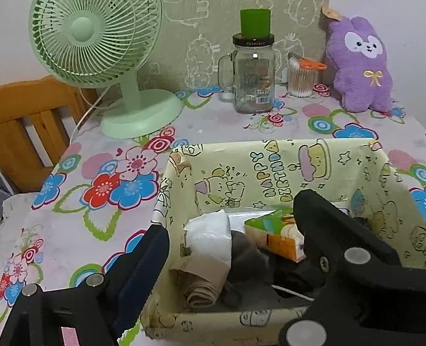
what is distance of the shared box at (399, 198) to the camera 0.16 m
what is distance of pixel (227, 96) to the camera 0.51 m
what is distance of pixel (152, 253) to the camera 0.10 m
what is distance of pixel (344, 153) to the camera 0.21 m
